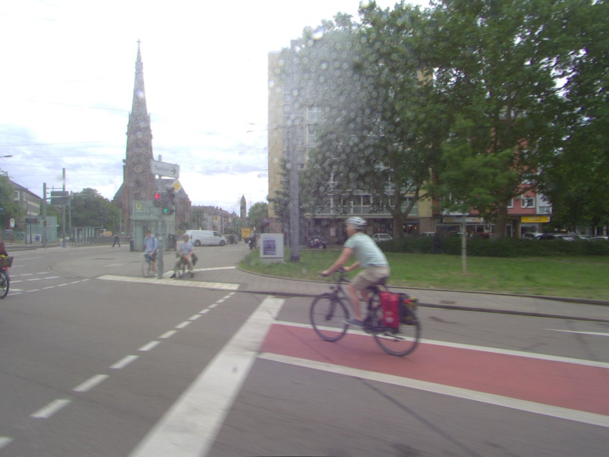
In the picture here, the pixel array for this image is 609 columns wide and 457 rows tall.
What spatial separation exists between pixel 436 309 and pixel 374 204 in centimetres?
2928

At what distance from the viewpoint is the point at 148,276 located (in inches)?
568

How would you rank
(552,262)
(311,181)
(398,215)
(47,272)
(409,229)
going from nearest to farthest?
1. (47,272)
2. (552,262)
3. (398,215)
4. (311,181)
5. (409,229)

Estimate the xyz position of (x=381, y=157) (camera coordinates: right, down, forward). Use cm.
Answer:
(814, -716, 4002)

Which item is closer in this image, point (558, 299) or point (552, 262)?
point (558, 299)

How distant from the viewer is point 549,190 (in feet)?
84.6

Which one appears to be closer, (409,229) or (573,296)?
(573,296)

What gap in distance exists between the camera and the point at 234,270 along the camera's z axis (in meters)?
15.8

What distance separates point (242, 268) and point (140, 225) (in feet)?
65.0

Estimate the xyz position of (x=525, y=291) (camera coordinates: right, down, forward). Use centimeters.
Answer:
(587, 163, 1015)

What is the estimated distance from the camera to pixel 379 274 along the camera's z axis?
16.1 feet

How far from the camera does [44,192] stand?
133 ft

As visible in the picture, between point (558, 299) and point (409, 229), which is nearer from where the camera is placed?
point (558, 299)

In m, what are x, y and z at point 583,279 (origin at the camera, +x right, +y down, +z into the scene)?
(10.31, 1.83, 14.19)

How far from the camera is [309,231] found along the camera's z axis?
151ft

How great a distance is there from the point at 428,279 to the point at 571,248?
741 inches

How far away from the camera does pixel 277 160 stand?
45.8 m

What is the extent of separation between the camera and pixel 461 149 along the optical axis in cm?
1391

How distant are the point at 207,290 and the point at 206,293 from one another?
0.77 metres

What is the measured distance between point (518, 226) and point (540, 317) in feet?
149

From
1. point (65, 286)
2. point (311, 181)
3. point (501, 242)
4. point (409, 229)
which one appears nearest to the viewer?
point (65, 286)

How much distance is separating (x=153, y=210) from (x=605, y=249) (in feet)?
110

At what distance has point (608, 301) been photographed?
8.84 metres
